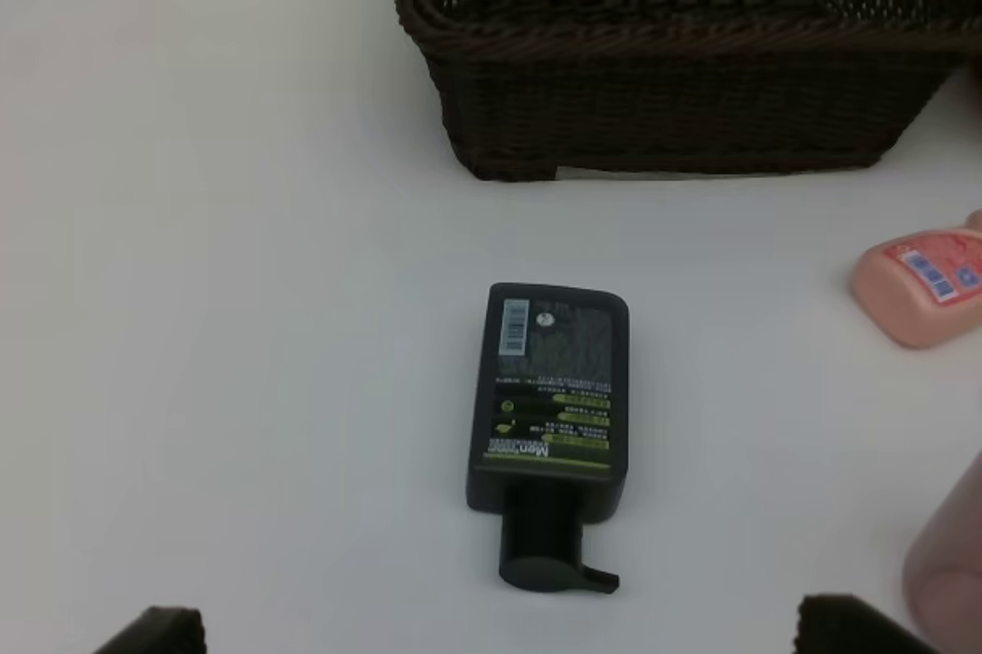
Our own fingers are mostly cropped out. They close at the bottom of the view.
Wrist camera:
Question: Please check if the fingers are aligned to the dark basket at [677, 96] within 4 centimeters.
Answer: Nope.

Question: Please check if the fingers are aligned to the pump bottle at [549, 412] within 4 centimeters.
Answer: Nope.

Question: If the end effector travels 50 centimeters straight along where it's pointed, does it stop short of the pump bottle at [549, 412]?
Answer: Nope.

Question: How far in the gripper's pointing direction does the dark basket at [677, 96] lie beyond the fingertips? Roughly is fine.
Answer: 39 centimeters.

